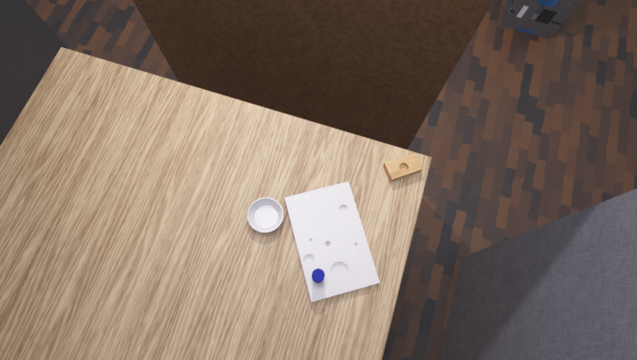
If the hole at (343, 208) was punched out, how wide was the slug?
About 1.7 cm.
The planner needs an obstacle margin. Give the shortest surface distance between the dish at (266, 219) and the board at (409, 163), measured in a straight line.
About 22.9 cm.
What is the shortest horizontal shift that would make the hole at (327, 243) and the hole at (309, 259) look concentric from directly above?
About 4.8 cm.
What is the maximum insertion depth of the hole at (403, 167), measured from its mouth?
About 0.8 cm.
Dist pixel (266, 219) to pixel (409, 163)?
About 31.6 cm.
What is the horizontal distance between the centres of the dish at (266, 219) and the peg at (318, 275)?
About 15.8 cm.
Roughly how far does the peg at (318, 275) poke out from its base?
About 3.2 cm.
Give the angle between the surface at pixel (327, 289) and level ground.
About 0 deg.
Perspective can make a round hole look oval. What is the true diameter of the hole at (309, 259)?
About 2.2 cm.
